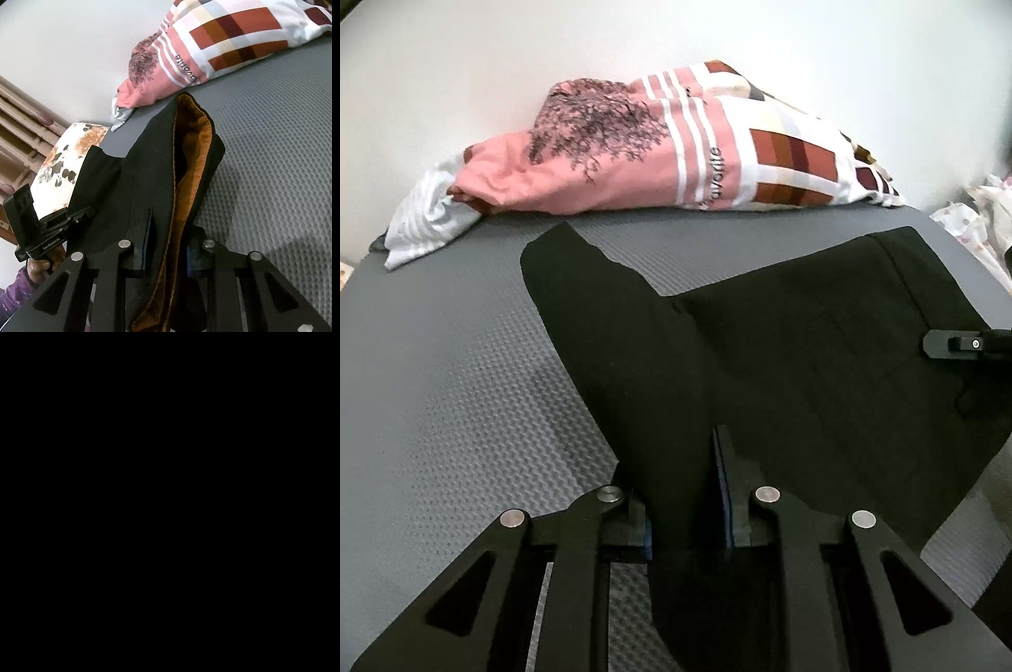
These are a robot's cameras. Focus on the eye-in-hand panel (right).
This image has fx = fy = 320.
Which is the far one, the point at column 531, row 158 or the black pants located at column 789, row 362?
That would be the point at column 531, row 158.
Compared with the pink pillow located at column 633, row 160, is the point at column 532, row 416 farther from the camera?
no
How far does the grey mattress located at column 427, row 414 lie from the point of view of this shot (mm)?
About 171 mm.
What's the distance from my viewpoint to the point at column 550, row 219 (mm)?
346 mm or so.
Distance of the point at column 550, row 219 relative to the black pants located at column 789, row 362 (mm)?
The distance is about 318 mm.
Tell me the distance between the grey mattress located at column 427, row 414 and the point at column 595, row 83. Measure in mm.
About 459 mm, straight-line.
What's the depth to the point at column 595, row 83 (mm)?
I'd estimate 344 mm.
Report the depth value at the point at column 610, row 420. Measure in mm.
It's about 116 mm away.
